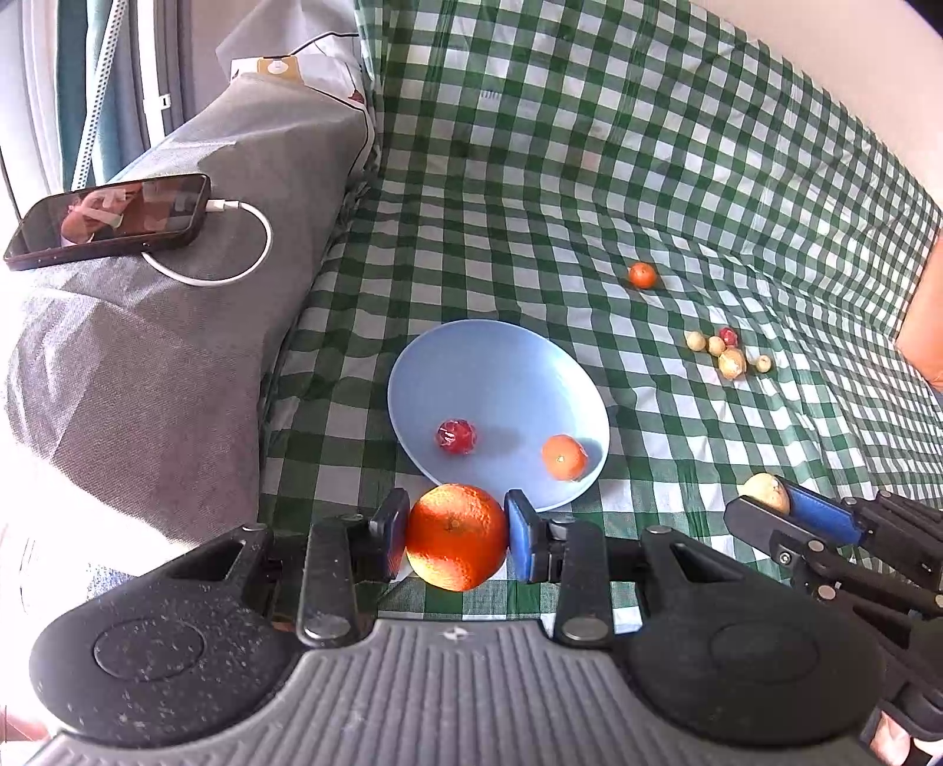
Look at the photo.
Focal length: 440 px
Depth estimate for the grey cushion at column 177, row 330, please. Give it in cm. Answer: approx. 20.8 centimetres
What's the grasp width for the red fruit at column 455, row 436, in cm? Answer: approx. 3.3 centimetres
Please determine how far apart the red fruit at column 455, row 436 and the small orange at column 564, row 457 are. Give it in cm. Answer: approx. 8.7 centimetres
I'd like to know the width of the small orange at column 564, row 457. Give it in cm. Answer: approx. 3.6 centimetres
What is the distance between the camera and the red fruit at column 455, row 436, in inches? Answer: approx. 13.0 inches
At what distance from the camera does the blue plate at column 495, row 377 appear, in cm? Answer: approx. 40.0 centimetres
